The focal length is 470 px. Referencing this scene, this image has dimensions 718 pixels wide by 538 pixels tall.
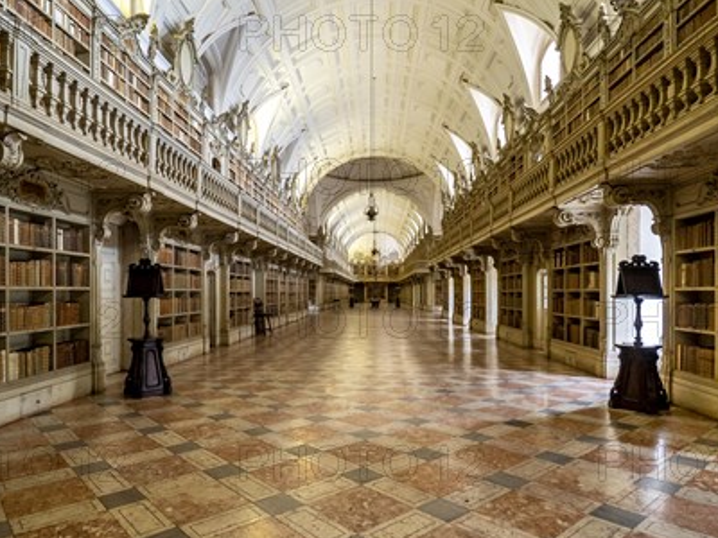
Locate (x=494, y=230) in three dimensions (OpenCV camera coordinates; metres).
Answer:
(3.36, -0.95, 11.17)

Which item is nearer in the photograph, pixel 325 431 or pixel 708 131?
pixel 708 131

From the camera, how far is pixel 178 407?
6194 millimetres

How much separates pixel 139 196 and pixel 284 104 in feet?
42.4

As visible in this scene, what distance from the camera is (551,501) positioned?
3033mm

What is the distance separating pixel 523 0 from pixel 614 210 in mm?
6739

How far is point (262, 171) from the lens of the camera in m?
16.9

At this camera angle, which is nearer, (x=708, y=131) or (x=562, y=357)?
(x=708, y=131)

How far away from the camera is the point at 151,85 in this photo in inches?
313

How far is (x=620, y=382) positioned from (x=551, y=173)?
3.59 m

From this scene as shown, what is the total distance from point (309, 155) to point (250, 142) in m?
8.14

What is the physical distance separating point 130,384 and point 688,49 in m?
7.68

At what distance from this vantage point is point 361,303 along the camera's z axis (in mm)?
56558

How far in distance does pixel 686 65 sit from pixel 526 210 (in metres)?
4.88

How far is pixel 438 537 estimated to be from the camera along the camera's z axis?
2.66m

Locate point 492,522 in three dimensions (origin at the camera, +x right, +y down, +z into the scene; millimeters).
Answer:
(831, 1557, 2790)

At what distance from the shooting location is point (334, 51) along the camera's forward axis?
55.6ft

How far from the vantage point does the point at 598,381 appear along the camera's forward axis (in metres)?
7.23

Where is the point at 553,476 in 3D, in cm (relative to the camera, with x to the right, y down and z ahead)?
(152, 161, 347)

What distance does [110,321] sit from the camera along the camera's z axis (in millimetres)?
9155

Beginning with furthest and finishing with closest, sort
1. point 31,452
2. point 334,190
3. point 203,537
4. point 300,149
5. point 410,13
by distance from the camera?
1. point 334,190
2. point 300,149
3. point 410,13
4. point 31,452
5. point 203,537

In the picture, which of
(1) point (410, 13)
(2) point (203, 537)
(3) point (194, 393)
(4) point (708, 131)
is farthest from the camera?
(1) point (410, 13)

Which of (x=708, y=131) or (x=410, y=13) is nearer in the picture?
(x=708, y=131)
